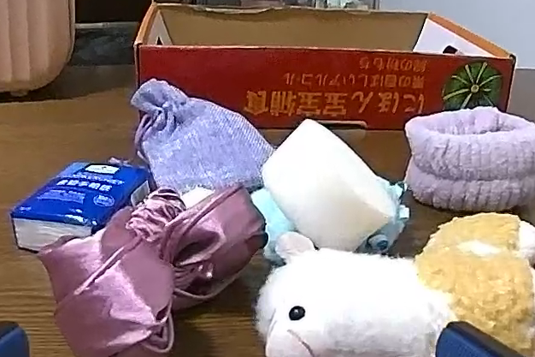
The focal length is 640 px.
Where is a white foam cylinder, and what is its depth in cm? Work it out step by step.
Location: (320, 183)
Endpoints: (281, 144), (367, 235)
Span in the image = sqrt((367 - 281)**2 + (235 - 144)**2) = 125 px
True span ~ 5.6 cm
Distance from the camera = focal length * true span / span in the image = 640 * 5.6 / 125 = 28.7 cm
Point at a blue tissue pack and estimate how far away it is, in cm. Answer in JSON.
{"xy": [73, 203], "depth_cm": 34.1}
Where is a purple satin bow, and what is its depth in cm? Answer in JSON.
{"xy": [116, 303], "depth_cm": 23.4}
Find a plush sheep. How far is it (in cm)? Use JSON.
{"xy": [339, 315], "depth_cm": 23.5}
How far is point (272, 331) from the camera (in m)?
0.24
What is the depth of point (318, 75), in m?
0.52
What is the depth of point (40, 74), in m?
0.59
